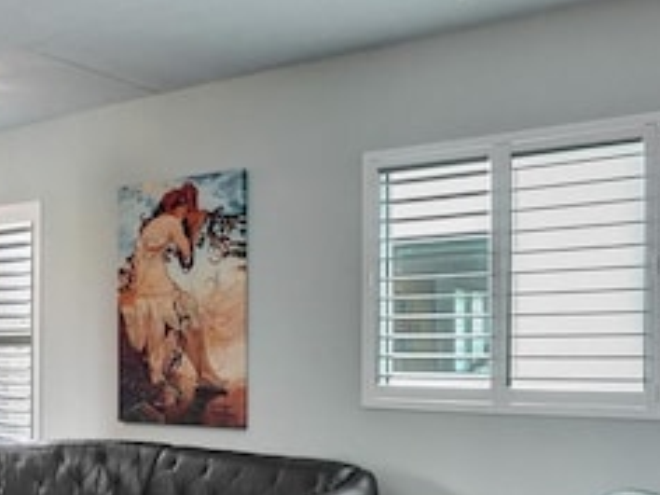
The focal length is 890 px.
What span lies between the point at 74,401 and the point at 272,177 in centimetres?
217

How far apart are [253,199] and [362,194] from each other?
0.72m

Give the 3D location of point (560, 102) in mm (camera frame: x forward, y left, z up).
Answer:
(4487, -1073, 666)

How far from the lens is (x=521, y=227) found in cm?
451

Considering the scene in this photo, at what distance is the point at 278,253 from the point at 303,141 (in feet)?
2.14

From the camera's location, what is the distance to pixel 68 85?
5.55 meters

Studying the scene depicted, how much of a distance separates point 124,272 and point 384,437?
2108mm

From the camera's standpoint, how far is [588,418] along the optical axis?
4.23m

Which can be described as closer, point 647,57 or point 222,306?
point 647,57

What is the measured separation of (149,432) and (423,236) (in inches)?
86.9

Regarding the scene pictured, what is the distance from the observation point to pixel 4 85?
5516 mm

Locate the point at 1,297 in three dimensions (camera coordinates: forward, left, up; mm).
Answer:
(6471, 2489, -379)

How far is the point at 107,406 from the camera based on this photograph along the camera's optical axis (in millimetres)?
5781

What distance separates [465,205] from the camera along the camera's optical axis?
4.68 meters

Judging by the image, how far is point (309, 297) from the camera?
16.6 feet

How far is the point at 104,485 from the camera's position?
5.12 meters

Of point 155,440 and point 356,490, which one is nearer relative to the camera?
point 356,490

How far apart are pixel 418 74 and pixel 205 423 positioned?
7.71ft

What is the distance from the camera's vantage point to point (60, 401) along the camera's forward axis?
6.02 metres

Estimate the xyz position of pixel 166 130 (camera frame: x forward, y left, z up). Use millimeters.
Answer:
(5740, 1065, 738)

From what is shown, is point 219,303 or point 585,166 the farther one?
point 219,303
